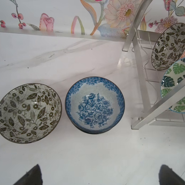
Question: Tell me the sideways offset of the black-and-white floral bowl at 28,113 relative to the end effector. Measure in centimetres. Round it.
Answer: 16cm to the left

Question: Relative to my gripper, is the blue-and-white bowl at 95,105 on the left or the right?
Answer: left

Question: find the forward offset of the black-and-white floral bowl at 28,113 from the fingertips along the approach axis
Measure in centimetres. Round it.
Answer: 17cm

